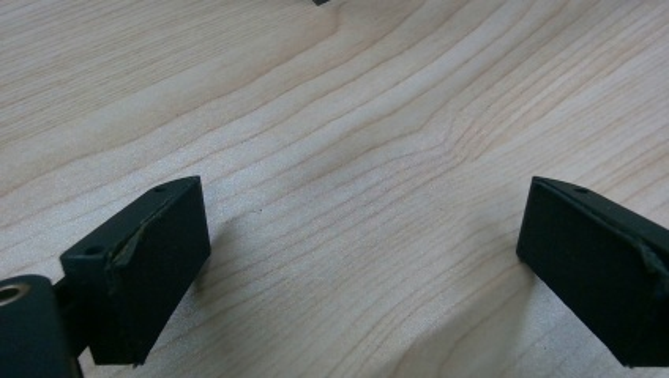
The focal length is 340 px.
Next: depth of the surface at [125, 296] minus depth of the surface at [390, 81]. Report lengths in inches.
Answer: approx. -3.1 inches
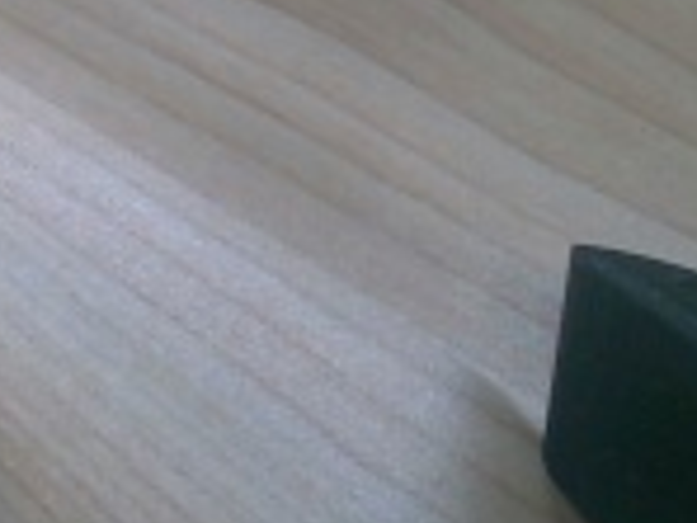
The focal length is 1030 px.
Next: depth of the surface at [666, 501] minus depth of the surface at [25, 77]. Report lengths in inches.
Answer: approx. -2.8 inches
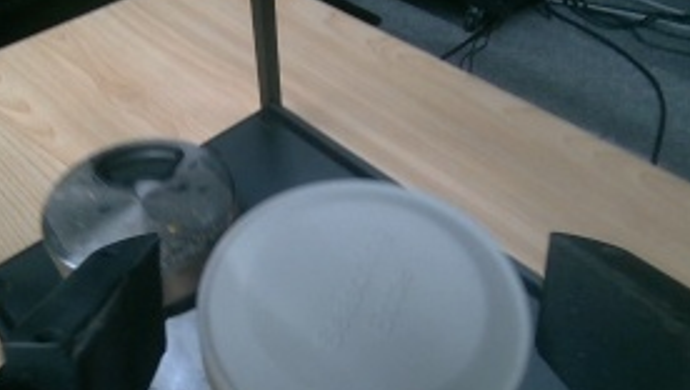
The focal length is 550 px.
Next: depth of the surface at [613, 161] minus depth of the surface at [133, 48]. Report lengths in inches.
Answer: approx. -2.3 inches
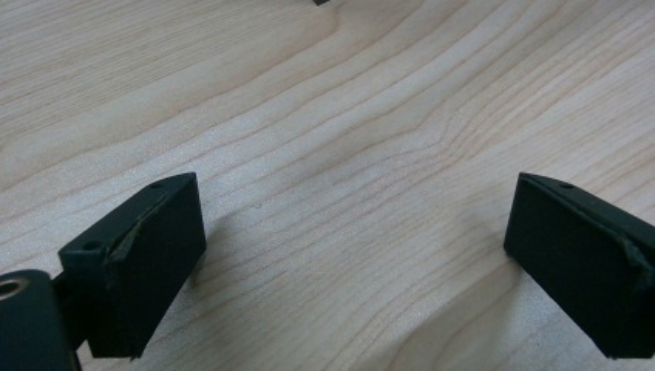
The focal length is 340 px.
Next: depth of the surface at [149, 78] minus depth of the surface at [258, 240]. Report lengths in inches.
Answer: approx. 1.2 inches
